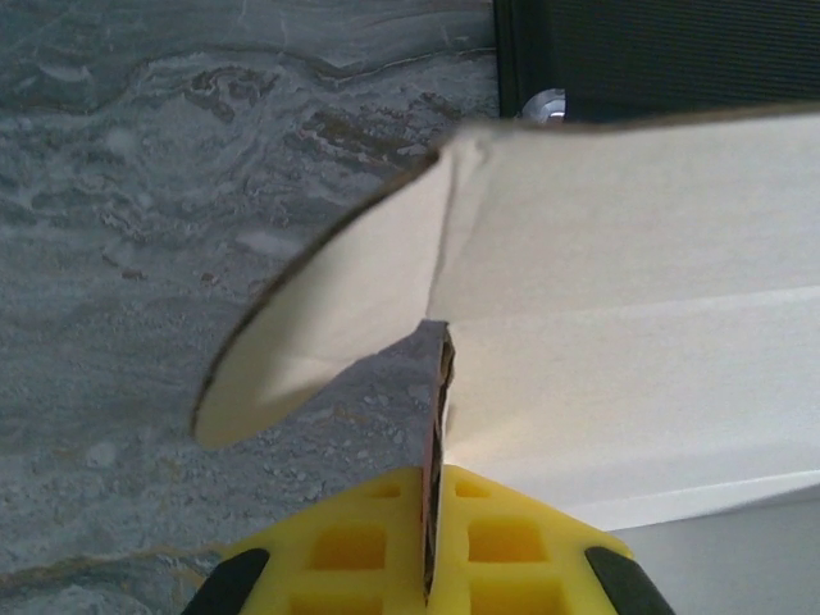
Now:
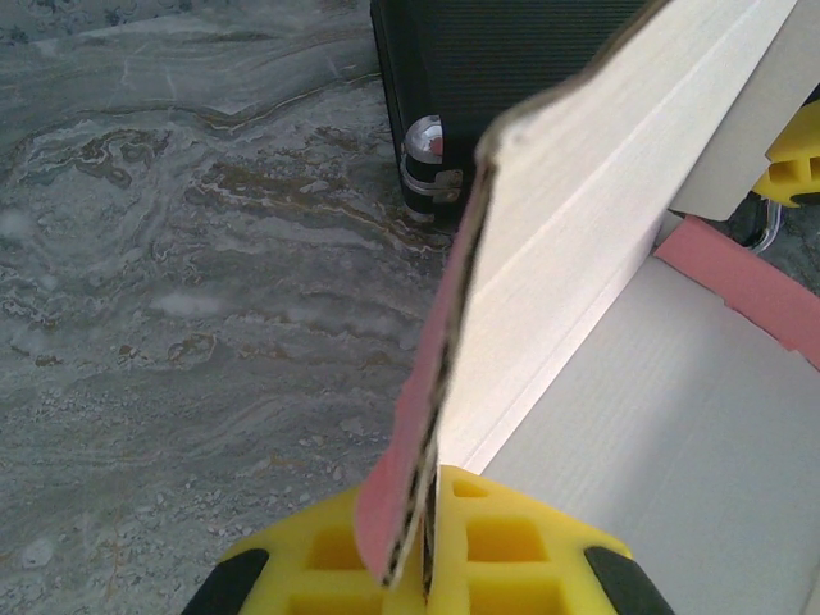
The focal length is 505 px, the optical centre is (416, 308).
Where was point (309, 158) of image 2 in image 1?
[410, 121]
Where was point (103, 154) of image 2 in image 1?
[211, 87]
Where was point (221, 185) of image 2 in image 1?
[320, 133]
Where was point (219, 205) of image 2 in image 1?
[316, 153]
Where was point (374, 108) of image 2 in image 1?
[483, 82]
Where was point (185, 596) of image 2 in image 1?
[232, 526]
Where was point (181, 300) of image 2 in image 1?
[267, 239]
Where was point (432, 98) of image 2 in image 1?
[557, 74]
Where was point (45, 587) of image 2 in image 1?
[104, 488]
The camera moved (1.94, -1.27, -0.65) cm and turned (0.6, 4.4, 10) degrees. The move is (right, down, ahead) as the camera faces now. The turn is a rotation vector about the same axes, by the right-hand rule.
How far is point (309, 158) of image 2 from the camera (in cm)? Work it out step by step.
In image 1: (410, 121)
Lens distortion: small
With the camera's turn undone = (410, 121) rotated by (-0.6, -4.4, -10) degrees = (339, 133)
Shift in x = 339 - 309 = 30 px
Pixels from centre = 339 - 416 = -77 px
Depth = (focal length * move right - pixels from centre * move ahead) / shift = (505 * 1.94 - (-77) * (-0.65)) / 30 = (979.7 - 50.05) / 30 = 929.65 / 30 = 31.0 cm
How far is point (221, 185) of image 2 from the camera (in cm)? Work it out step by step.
In image 1: (320, 133)
Lens distortion: small
With the camera's turn undone = (320, 133) rotated by (-0.6, -4.4, -10) degrees = (251, 158)
Shift in x = 251 - 221 = 30 px
Pixels from centre = 251 - 416 = -165 px
Depth = (focal length * move right - pixels from centre * move ahead) / shift = (505 * 1.94 - (-165) * (-0.65)) / 30 = (979.7 - 107.25) / 30 = 872.45 / 30 = 29.1 cm
